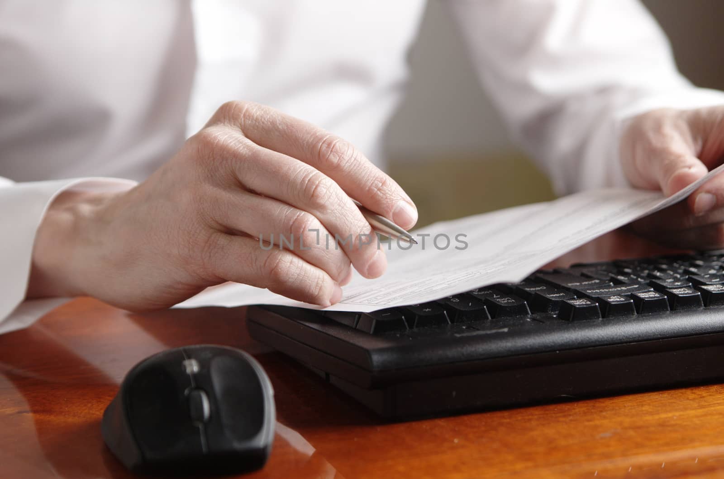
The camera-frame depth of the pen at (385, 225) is 18.2 inches.
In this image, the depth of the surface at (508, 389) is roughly 15.6 inches.
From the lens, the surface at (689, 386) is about 16.4 inches away.
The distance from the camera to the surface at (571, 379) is 15.8 inches.
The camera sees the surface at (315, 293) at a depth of 17.8 inches.
